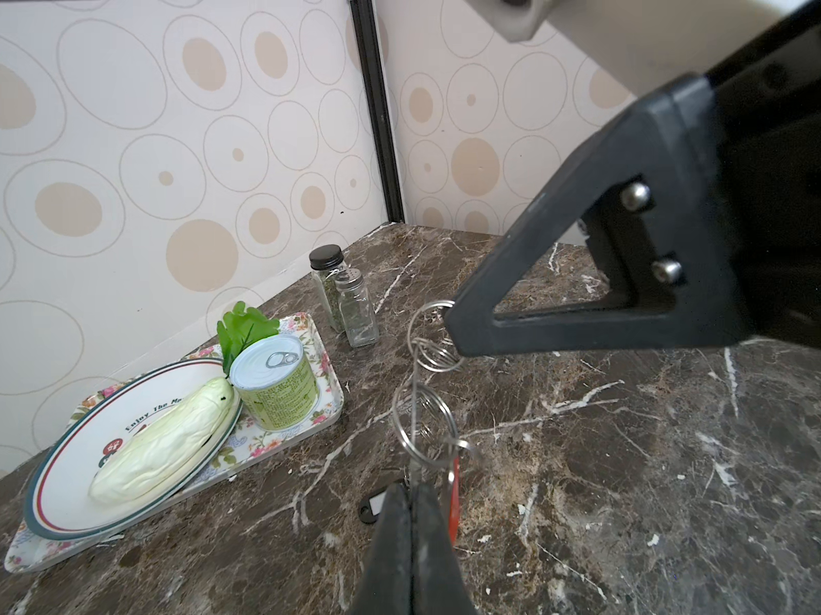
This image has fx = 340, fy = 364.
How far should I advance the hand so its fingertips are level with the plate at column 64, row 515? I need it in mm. 133 mm
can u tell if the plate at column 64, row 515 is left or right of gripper Left
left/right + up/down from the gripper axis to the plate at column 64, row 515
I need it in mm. 296 mm left and 197 mm down
